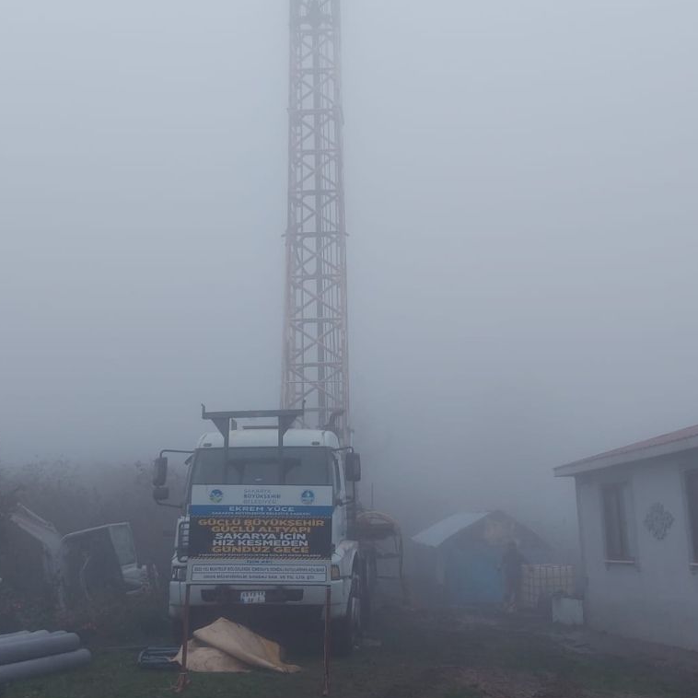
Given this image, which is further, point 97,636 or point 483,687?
point 97,636

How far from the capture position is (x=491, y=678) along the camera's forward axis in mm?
12148

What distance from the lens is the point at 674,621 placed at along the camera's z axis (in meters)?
16.3

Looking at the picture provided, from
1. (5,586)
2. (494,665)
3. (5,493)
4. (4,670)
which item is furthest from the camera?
(5,493)

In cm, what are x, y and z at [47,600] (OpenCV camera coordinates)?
(-484, 403, 1680)

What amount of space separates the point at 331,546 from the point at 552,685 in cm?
330

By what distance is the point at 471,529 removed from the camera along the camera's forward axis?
28927mm

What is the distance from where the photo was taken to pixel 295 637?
14.2m

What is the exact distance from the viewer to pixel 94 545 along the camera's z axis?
62.1ft

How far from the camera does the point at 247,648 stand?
40.4 feet

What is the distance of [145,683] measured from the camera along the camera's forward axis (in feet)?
35.6

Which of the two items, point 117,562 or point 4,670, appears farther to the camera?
point 117,562

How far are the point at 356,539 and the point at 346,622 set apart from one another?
442 cm

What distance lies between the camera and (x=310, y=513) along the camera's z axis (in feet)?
45.0

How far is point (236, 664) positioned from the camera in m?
12.1

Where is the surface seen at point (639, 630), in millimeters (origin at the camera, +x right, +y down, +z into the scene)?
(5011, 4841, 17906)

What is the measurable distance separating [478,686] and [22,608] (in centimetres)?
798

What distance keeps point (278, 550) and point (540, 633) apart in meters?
8.46

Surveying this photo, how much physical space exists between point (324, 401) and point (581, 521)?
6413 millimetres

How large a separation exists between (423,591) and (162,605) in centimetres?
1483

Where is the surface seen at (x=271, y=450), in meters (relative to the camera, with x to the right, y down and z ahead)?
(-1.09, 1.43, 14.56)

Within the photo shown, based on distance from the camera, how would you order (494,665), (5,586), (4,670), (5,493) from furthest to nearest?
1. (5,493)
2. (5,586)
3. (494,665)
4. (4,670)
